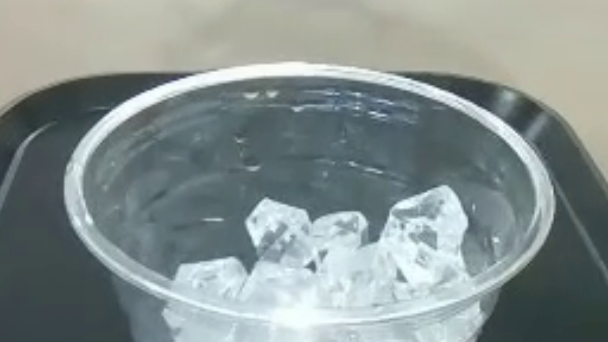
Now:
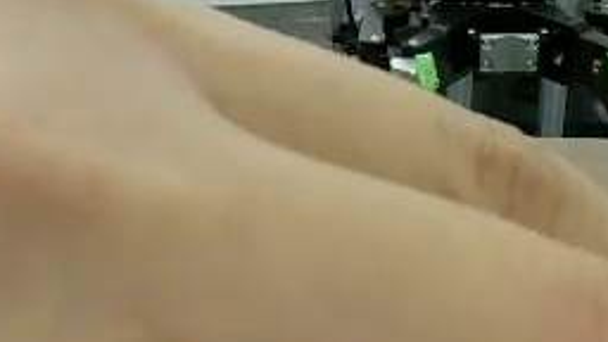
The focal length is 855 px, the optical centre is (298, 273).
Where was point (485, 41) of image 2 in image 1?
out of view
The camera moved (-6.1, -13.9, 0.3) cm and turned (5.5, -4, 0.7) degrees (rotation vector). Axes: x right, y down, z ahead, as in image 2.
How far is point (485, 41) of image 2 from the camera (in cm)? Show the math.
In image 1: out of view, so can't triangulate
Depth by eye ≈ 40.5 cm
